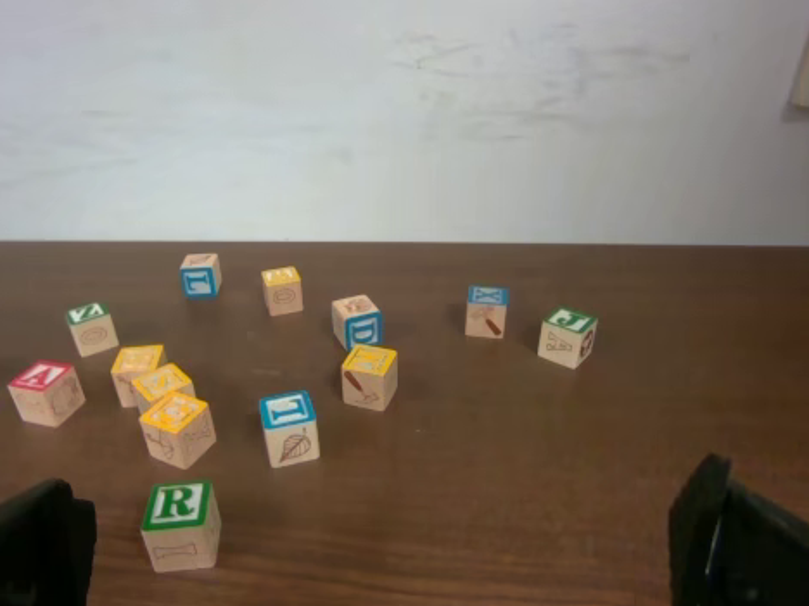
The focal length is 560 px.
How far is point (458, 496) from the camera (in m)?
0.314
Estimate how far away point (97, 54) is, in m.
0.573
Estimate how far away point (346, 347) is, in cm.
44.6
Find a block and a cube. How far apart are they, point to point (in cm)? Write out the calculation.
Block: pixel (182, 508), depth ≈ 27.6 cm
Cube: pixel (286, 408), depth ≈ 33.8 cm
Gap in the image plane ≈ 5.9 cm
Depth gap = 33.8 - 27.6 = 6.2 cm
Total distance = √(gap in the image plane² + depth gap²) = √(5.9² + 6.2²) = 8.6 cm
